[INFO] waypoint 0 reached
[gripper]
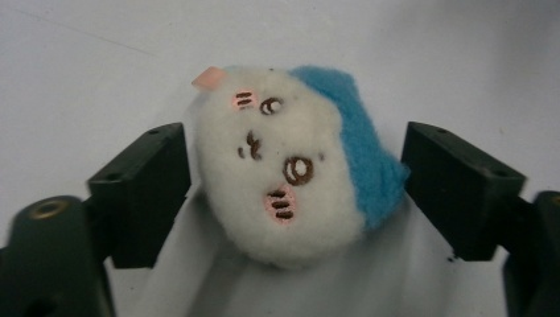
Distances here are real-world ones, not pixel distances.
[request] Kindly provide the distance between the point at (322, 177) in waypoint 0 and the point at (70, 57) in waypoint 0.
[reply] 13.4 centimetres
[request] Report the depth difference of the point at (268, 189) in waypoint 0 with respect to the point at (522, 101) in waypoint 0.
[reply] -4.5 centimetres
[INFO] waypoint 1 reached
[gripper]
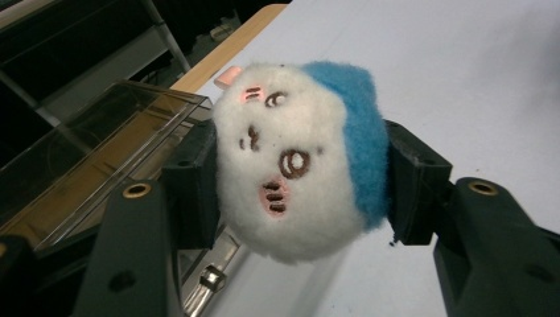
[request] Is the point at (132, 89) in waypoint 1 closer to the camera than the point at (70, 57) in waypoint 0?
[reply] no
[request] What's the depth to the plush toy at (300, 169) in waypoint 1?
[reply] 7.4 centimetres
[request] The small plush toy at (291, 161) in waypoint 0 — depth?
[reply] 7.6 centimetres
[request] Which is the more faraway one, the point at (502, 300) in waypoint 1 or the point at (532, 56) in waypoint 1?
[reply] the point at (532, 56) in waypoint 1
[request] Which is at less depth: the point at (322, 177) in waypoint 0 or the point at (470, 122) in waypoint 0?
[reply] the point at (322, 177) in waypoint 0
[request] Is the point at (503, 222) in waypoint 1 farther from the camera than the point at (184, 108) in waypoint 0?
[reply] no
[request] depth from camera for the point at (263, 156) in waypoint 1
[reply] 7.6 centimetres
